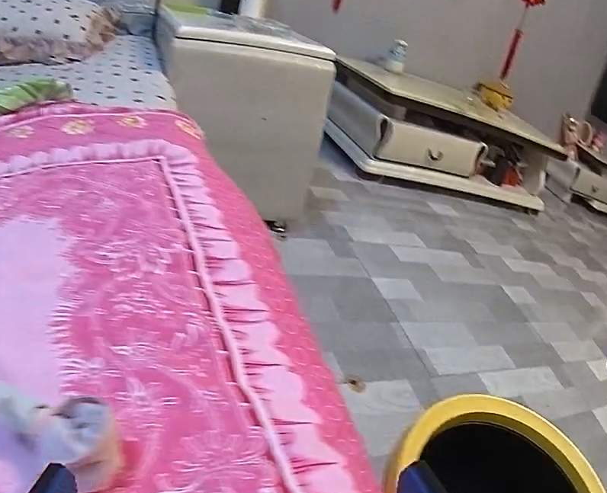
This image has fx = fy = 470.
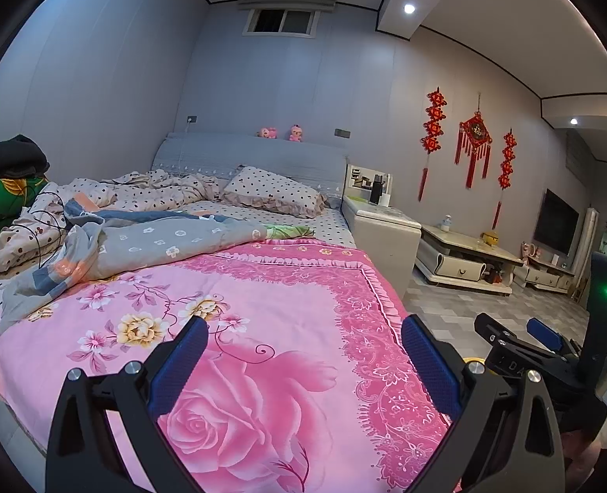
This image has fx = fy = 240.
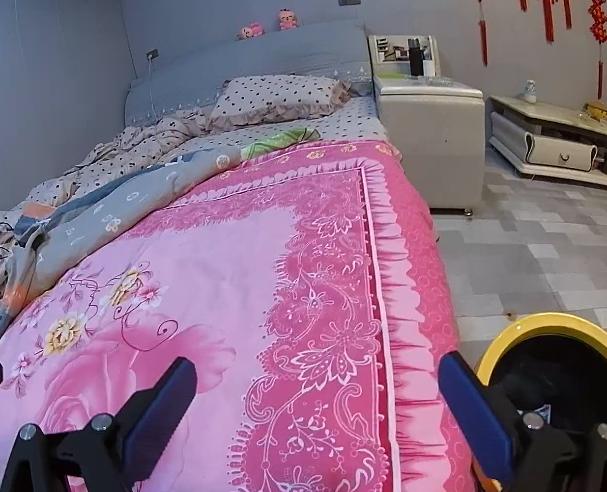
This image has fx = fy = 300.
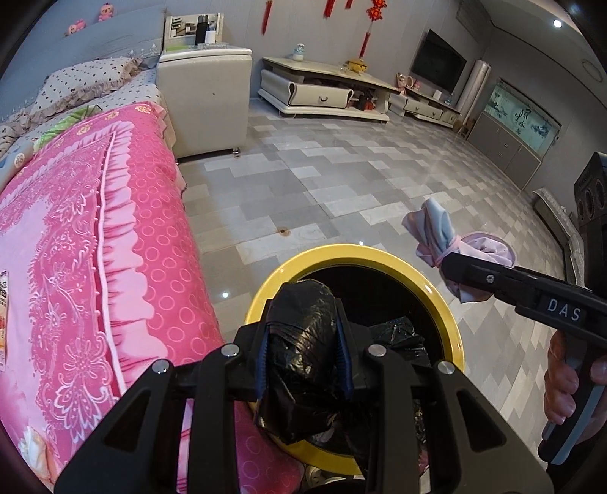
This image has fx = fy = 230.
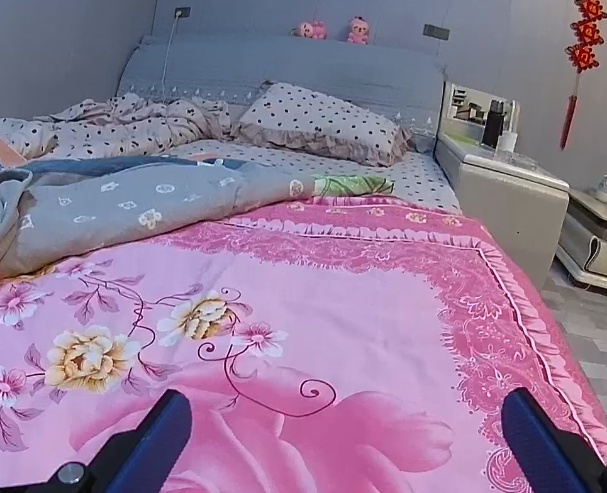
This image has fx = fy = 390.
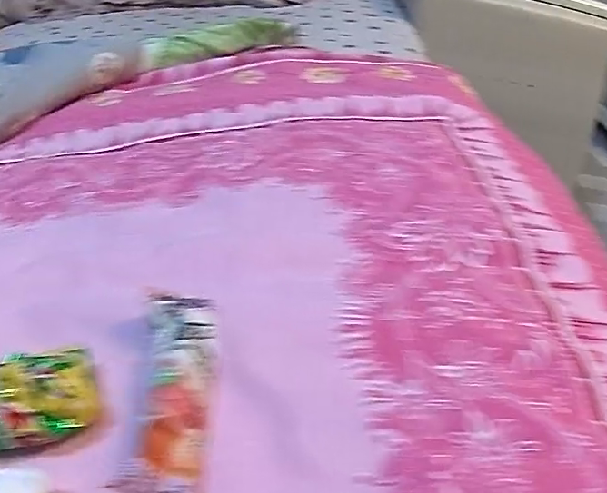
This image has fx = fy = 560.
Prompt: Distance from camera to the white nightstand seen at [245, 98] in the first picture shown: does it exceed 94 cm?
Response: yes

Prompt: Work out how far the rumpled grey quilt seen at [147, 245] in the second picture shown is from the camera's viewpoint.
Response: 66.0 cm

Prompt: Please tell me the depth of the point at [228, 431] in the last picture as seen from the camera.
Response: 24.6 cm

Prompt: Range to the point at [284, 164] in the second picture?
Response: 213.3 cm

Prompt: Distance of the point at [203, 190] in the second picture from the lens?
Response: 173.2 cm

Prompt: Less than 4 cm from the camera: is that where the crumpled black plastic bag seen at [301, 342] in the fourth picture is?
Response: no

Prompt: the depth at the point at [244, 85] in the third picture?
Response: 167.6 cm

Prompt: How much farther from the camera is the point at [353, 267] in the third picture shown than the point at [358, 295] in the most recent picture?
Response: 5.1 cm

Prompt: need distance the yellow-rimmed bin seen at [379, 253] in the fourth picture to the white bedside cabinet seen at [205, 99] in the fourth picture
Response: 106.2 cm

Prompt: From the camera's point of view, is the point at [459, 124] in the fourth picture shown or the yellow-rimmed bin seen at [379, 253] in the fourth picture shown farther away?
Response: the point at [459, 124] in the fourth picture shown

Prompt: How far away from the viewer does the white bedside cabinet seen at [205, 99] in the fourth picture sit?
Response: 86.5 cm

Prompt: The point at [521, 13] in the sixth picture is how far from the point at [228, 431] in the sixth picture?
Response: 111.9 cm

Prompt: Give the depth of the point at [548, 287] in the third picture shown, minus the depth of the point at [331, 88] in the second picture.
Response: -129.9 cm

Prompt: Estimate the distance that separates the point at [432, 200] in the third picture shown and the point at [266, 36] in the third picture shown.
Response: 167.0 cm

